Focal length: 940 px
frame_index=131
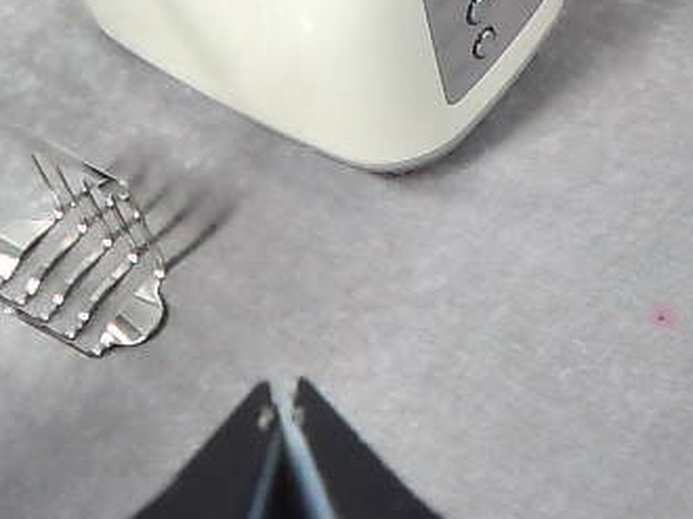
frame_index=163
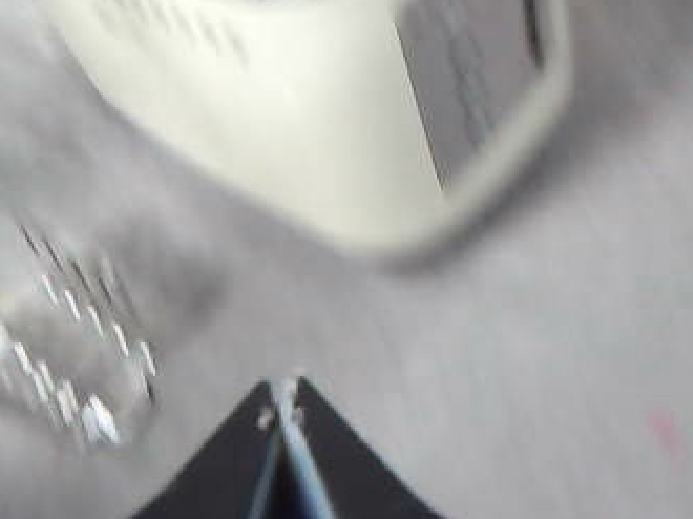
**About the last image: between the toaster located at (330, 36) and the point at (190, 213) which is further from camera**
The point at (190, 213)

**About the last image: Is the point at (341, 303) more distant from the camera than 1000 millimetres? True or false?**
False

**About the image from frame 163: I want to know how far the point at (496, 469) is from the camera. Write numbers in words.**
Three hundred seventy-eight millimetres

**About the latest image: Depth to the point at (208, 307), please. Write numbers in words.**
Four hundred fifty-three millimetres

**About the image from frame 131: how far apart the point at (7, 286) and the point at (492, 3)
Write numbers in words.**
Two hundred seventy-seven millimetres

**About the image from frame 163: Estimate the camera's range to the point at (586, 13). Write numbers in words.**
Four hundred eighty-seven millimetres

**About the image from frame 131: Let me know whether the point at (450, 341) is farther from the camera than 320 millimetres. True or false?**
True

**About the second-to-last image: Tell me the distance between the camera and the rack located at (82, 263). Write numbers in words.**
Four hundred seventy-two millimetres

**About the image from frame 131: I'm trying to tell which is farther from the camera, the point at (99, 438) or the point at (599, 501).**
The point at (99, 438)

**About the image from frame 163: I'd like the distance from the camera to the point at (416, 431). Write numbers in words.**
Three hundred ninety-four millimetres

